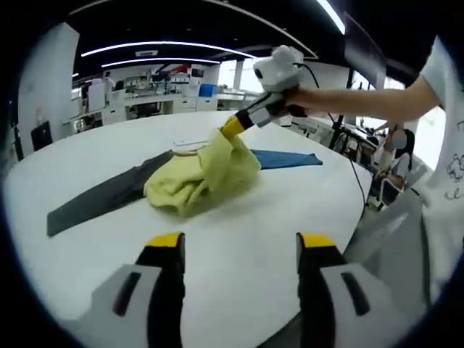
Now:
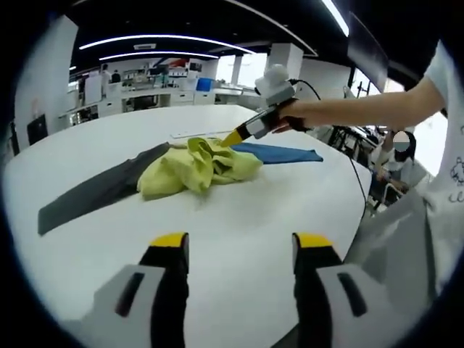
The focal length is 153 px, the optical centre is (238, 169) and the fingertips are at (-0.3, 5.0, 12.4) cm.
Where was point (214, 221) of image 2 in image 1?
[215, 225]
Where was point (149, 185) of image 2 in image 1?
[155, 191]
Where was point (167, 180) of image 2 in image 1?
[171, 186]
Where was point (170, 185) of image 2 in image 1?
[174, 190]
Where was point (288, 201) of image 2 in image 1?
[286, 205]
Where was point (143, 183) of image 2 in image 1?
[149, 189]
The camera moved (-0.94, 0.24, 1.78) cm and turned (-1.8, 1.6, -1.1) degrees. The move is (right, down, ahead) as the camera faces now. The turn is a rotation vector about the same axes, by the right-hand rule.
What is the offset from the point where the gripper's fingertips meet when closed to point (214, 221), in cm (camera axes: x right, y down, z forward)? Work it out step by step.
In image 1: (215, 225)
Lens distortion: small
Without the rotation = (215, 225) rotated by (1.8, -1.6, 1.1) degrees = (210, 219)
Parallax in x = 210 - 214 = -4 px, too small to triangulate
Depth ~ 24.6 cm
Right of the camera ~ -4.2 cm
Down from the camera ~ 8.7 cm
From the fingertips = (right, down, depth) - fingertips = (-4.2, 8.7, 24.6) - (-0.3, 5.0, 12.4) = (-3.9, 3.7, 12.2) cm
Between the fingers? no
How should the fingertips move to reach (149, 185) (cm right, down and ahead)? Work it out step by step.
In image 1: (155, 191)
Lens distortion: too large to triangulate
Depth ~ 26.5 cm
Right of the camera ~ -17.7 cm
Down from the camera ~ 3.2 cm
From the fingertips = (right, down, depth) - fingertips = (-17.7, 3.2, 26.5) - (-0.3, 5.0, 12.4) = (-17.4, -1.8, 14.1) cm
Between the fingers? no
